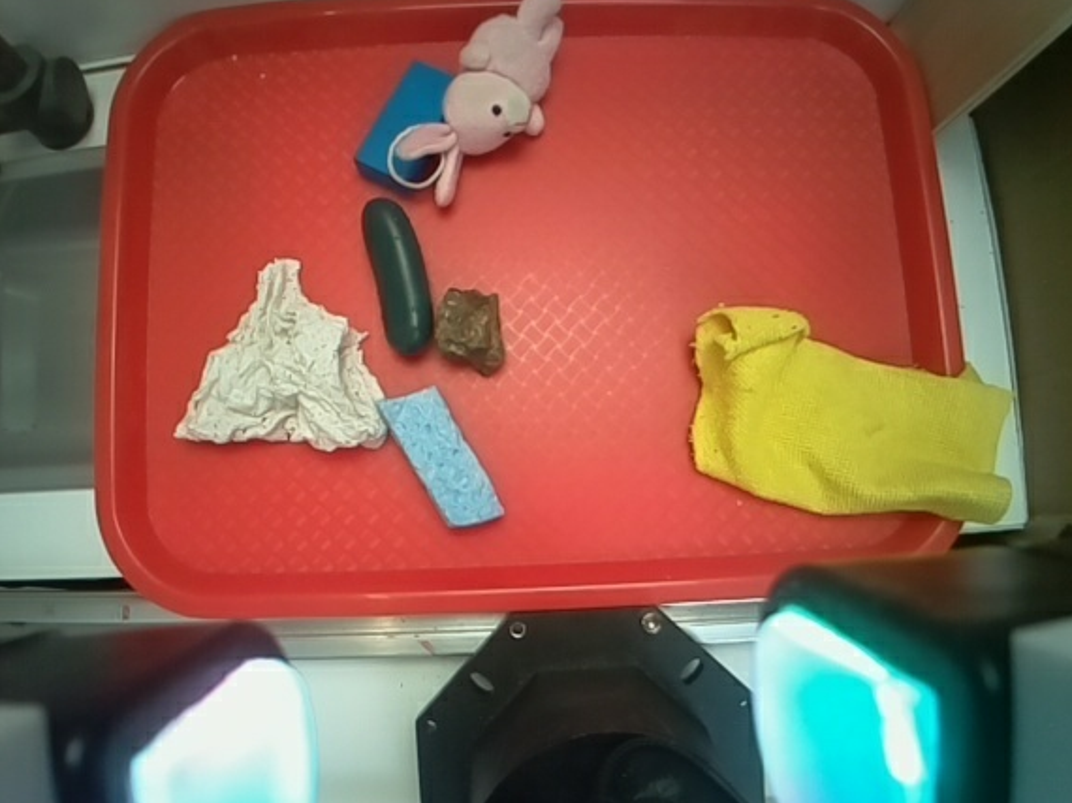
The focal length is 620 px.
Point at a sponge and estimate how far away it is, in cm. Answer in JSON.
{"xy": [441, 457], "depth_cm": 27.7}
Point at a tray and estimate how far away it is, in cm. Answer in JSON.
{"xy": [719, 544], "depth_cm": 28.7}
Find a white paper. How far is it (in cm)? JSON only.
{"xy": [288, 369], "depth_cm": 27.5}
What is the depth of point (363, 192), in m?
0.297
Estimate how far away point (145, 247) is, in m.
0.292
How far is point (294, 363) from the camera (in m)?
0.276
